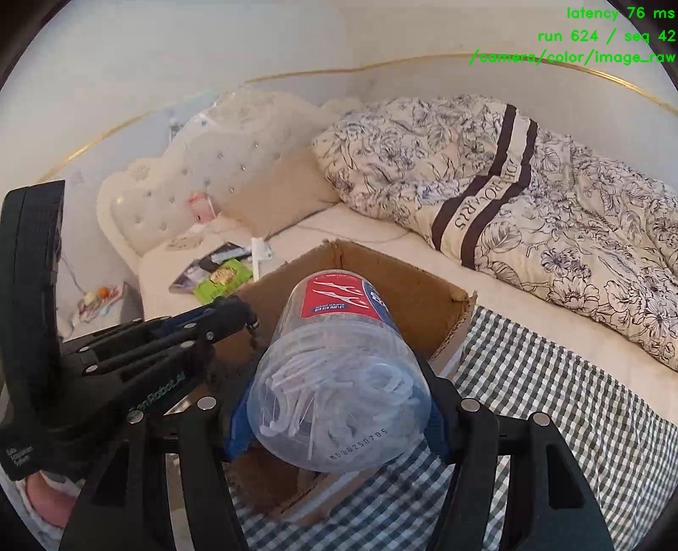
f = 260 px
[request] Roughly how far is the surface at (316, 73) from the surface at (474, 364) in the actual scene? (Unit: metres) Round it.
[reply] 1.63m
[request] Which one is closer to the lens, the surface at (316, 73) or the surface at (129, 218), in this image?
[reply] The surface at (129, 218)
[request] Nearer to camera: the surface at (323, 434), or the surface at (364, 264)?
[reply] The surface at (323, 434)
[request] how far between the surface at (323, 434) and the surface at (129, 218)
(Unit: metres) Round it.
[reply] 1.18m
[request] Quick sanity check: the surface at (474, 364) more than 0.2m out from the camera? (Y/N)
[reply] Y
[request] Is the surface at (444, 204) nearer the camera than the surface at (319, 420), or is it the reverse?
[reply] The surface at (319, 420)
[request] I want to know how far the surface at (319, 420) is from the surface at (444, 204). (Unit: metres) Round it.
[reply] 0.60m
